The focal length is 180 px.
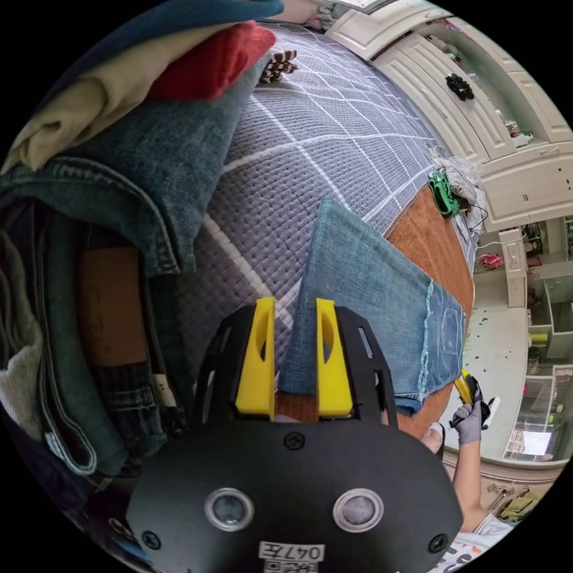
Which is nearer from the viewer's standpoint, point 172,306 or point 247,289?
point 172,306

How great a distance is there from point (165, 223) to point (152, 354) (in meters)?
0.148

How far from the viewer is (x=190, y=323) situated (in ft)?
0.705

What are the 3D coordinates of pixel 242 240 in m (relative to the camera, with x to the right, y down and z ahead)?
(-0.065, -0.069, 0.263)

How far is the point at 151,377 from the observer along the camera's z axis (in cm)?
15.4

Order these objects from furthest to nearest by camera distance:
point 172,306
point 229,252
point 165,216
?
point 229,252, point 172,306, point 165,216

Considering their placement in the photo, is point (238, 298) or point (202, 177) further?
point (238, 298)

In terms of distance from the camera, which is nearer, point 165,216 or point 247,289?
point 165,216

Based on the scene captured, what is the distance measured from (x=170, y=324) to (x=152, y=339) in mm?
29

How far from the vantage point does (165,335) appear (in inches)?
7.41

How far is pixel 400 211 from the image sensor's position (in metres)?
0.490

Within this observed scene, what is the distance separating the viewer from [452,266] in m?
0.664

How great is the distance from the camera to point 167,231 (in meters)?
0.125

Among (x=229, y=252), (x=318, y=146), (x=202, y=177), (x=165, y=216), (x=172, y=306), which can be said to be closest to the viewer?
(x=165, y=216)

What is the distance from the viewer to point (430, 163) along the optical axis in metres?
0.804

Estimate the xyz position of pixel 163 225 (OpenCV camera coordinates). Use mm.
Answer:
(-95, -49, 120)

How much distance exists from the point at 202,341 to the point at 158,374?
0.072m

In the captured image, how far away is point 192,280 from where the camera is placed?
22.4 centimetres

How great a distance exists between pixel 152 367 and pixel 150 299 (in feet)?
0.256

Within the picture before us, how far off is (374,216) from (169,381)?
523 millimetres

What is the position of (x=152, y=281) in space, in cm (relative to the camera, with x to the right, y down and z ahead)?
(-16.1, -0.9, 18.5)

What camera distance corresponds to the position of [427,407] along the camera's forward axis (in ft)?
1.481

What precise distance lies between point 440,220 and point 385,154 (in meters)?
0.442
